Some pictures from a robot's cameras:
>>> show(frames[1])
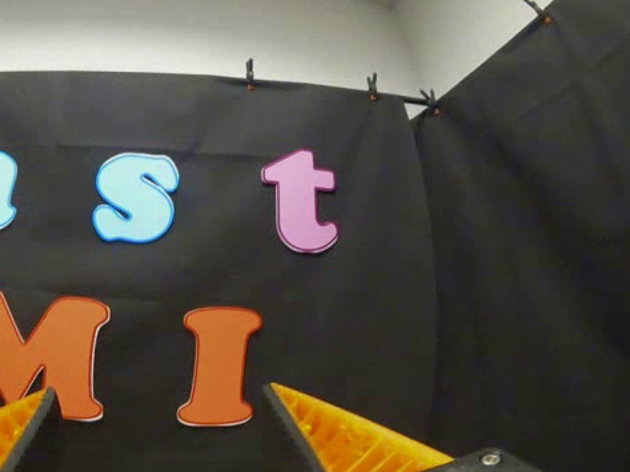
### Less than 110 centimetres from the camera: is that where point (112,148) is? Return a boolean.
true

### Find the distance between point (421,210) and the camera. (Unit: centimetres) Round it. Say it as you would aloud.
one hundred four centimetres

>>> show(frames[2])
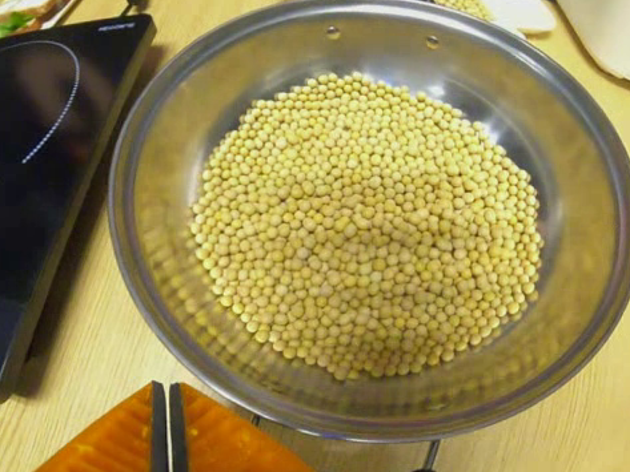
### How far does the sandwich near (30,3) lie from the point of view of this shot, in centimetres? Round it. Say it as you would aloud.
thirty-two centimetres

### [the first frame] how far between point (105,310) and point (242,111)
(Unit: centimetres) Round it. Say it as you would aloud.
sixty-one centimetres

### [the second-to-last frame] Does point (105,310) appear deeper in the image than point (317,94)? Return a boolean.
false

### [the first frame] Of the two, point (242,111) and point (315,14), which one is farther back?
point (315,14)

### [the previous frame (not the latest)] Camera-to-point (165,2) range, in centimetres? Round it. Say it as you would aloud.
one hundred seventy-seven centimetres

